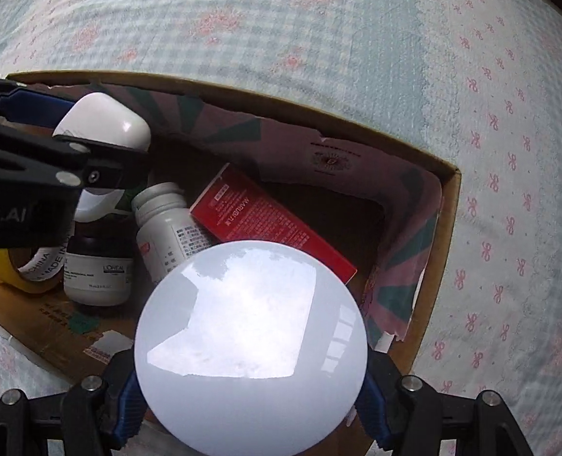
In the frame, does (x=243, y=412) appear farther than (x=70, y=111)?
No

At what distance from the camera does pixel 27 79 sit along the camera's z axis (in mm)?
135

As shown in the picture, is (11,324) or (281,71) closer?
(11,324)

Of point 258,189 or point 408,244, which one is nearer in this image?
point 408,244

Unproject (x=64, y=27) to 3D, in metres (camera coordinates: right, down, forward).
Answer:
(-0.275, -0.280, 0.246)

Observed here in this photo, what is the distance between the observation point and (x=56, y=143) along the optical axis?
6.6 cm

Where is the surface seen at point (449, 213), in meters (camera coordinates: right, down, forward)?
(0.077, -0.008, 0.119)

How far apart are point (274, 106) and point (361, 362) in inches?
4.27

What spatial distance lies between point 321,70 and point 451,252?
0.18 m

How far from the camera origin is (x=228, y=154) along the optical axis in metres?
0.20

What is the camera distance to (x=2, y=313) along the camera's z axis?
125 mm

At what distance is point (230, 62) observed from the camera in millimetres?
226

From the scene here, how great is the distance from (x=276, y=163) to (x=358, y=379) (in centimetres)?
13.5

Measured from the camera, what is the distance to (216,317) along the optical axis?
8.0 cm

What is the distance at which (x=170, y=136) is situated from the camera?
0.658 feet

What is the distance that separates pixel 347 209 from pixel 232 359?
0.513 ft

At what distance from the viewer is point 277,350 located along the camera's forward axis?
3.02 inches

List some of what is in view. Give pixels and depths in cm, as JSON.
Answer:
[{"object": "glossy white lid", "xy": [251, 350], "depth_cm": 7.6}, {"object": "white bottle", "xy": [171, 232], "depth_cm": 17.6}, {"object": "white label", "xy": [99, 275], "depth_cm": 17.0}]
